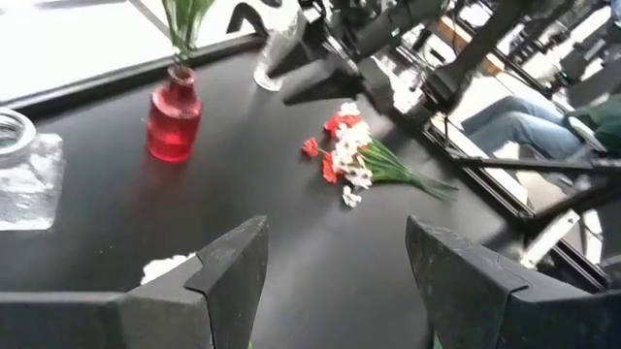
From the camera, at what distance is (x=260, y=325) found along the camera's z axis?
35.8 cm

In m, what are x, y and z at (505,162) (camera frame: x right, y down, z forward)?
(0.436, -0.034, 0.707)

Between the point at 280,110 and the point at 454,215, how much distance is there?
1.344 feet

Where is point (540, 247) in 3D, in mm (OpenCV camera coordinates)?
(483, 149, 658)

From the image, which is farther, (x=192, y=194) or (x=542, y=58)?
(x=542, y=58)

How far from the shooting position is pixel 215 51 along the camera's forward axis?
1.949 feet

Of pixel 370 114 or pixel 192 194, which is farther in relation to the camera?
pixel 370 114

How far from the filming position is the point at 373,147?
617 millimetres

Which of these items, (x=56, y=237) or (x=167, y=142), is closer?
(x=56, y=237)

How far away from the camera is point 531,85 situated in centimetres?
188.9

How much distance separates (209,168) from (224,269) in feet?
1.328

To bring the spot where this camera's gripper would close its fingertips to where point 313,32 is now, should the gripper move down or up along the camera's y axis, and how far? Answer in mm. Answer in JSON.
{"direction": "up", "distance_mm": 183}

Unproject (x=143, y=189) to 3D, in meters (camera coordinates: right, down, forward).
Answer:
(-0.210, 0.015, 0.386)

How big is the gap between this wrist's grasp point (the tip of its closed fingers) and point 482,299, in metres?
0.051

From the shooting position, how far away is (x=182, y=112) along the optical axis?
14.63 inches

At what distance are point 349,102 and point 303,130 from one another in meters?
0.176

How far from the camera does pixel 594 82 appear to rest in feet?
6.078

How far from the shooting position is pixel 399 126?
2.464 ft

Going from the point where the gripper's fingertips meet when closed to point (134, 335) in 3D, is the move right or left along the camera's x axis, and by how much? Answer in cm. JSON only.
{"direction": "left", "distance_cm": 3.2}

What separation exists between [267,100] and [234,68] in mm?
94

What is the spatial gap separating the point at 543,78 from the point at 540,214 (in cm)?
163.8

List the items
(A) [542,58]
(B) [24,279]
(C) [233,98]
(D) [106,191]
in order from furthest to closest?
(A) [542,58] > (C) [233,98] > (D) [106,191] > (B) [24,279]

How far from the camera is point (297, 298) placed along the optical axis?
0.395m

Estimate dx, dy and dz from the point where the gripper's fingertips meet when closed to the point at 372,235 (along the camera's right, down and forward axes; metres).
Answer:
(0.086, 0.075, 0.401)

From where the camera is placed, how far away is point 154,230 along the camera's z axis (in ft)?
1.198

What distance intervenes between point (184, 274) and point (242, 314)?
0.021m

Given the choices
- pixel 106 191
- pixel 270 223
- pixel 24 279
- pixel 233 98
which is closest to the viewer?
pixel 24 279
